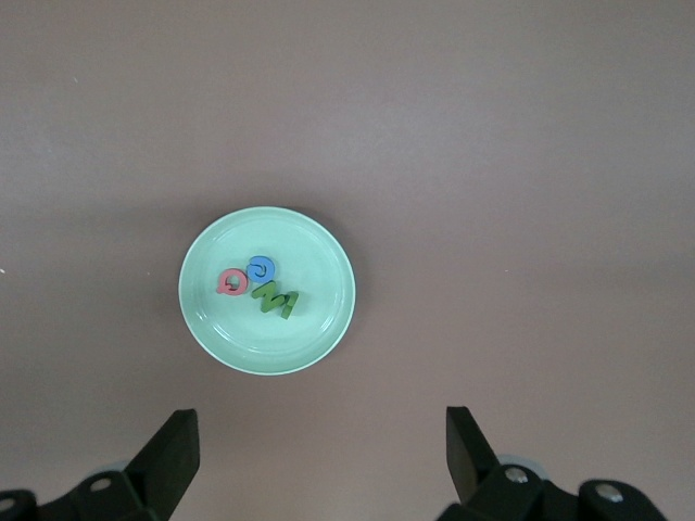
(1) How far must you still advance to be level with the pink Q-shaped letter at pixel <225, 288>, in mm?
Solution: 326
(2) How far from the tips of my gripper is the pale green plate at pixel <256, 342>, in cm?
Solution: 35.9
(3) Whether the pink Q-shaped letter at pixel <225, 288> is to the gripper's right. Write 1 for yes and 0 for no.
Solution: 0
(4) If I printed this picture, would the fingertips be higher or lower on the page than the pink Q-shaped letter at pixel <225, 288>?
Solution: lower
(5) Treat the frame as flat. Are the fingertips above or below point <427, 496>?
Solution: above
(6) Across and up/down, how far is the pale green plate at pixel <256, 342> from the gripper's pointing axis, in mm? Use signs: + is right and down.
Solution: [-98, 76]
